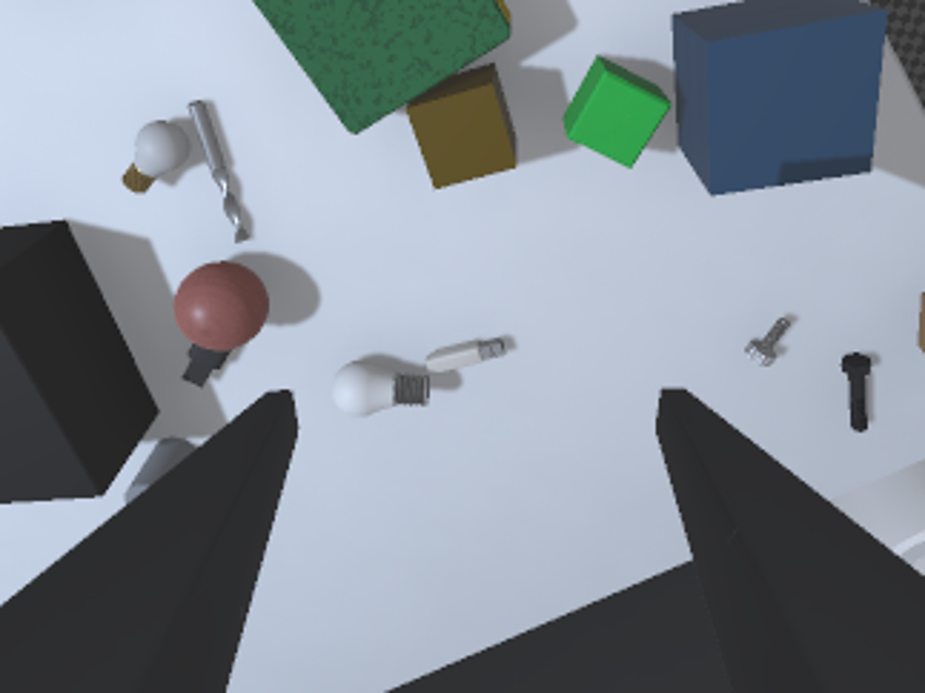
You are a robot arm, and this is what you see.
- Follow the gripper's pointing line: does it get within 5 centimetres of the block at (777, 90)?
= No
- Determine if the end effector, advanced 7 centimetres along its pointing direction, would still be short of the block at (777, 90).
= Yes
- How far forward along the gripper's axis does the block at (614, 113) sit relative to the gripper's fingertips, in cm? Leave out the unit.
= 16.8
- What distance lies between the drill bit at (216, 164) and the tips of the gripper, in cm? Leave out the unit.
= 23.4
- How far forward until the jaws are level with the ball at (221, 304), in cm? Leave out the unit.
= 17.1
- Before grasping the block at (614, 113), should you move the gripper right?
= Yes
